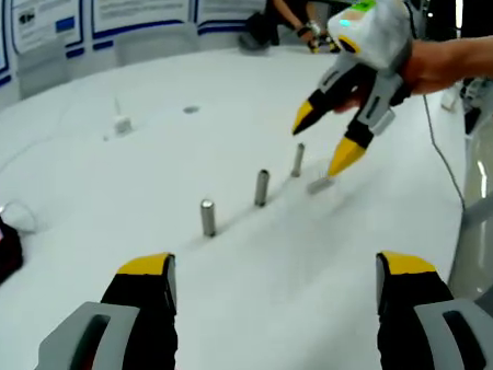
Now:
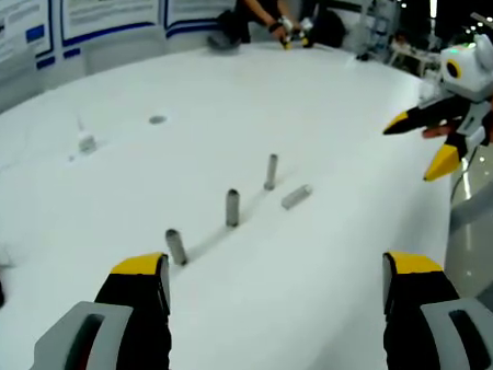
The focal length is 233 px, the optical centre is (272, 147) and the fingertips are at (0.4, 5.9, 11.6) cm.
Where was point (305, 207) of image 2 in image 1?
[328, 194]
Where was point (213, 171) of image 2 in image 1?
[243, 156]
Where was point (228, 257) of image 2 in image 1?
[254, 232]
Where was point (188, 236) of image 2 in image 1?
[220, 209]
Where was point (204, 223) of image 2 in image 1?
[233, 201]
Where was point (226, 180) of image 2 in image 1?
[253, 163]
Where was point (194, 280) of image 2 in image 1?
[220, 251]
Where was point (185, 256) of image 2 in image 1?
[214, 229]
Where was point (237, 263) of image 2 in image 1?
[262, 238]
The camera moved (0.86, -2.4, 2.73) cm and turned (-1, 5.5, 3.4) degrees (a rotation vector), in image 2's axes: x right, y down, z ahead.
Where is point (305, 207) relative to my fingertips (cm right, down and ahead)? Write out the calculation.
In image 1: (328, 194)
Lens distortion: small
Without the rotation = (328, 194) rotated by (1, -5.5, -3.4) degrees = (307, 186)
Disparity in y = 186 - 207 = -21 px
Pixels from centre = 186 - 147 = 39 px
Depth = (focal length · move down - pixels from centre · move ahead) / disparity = (233 · (-2.4) - 39 · 2.73) / (-21) = (-559.2 - 106.47) / (-21) = -665.67 / (-21) = 31.7 cm
Right of the camera ≈ 4.7 cm
Down from the camera ≈ 8.4 cm
Offset = (right, down, depth) - fingertips = (4.7, 8.4, 31.7) - (0.4, 5.9, 11.6) = (4.3, 2.5, 20.1) cm
Would closing now pinch that exact spot? no
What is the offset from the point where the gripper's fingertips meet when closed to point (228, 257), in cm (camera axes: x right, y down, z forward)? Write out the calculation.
In image 1: (254, 232)
Lens distortion: too large to triangulate
Estimated depth ≈ 24.0 cm
Right of the camera ≈ -4.9 cm
Down from the camera ≈ 12.5 cm
Offset = (right, down, depth) - fingertips = (-4.9, 12.5, 24.0) - (0.4, 5.9, 11.6) = (-5.3, 6.6, 12.4) cm
Would closing now pinch that exact spot? no
